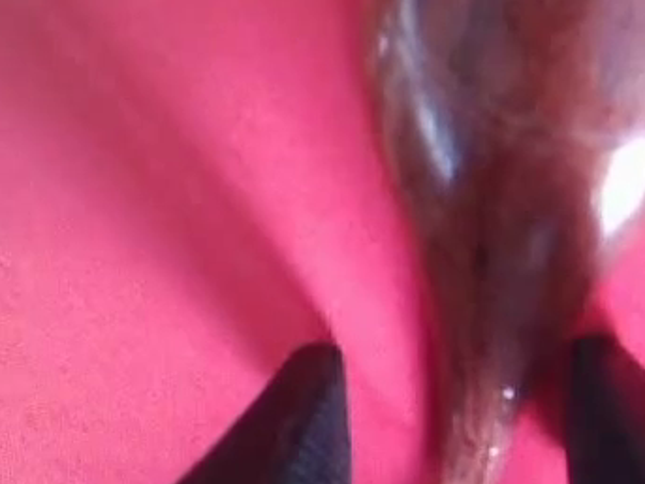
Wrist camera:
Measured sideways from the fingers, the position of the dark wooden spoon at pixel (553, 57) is 0.9 centimeters right.
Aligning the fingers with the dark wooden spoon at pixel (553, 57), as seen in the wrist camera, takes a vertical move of 5.0 centimeters up.
